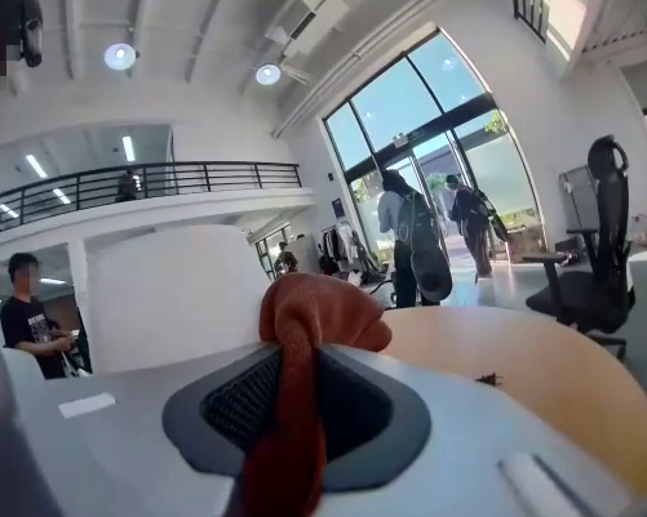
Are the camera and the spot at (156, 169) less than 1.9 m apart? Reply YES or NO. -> NO.
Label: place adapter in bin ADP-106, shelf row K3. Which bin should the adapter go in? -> The adapter should go in bin ADP-106.
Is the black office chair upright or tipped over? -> Upright.
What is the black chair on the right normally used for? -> It is normally used for sitting on, such as when working at a desk.
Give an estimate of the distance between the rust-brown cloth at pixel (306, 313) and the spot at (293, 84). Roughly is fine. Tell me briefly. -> Straight line: 5.7 m.
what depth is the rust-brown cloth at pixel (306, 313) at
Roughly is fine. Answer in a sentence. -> The camera is 0.1 m from the rust-brown cloth at pixel (306, 313).
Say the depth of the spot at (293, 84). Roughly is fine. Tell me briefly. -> 3.7 m from the camera.
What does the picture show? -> A wide-angle view of a bright, high-ceilinged room with a reddish-brown cloth in the foreground, a round wooden table, a black office chair and several people, two of them near a tall glass entrance.
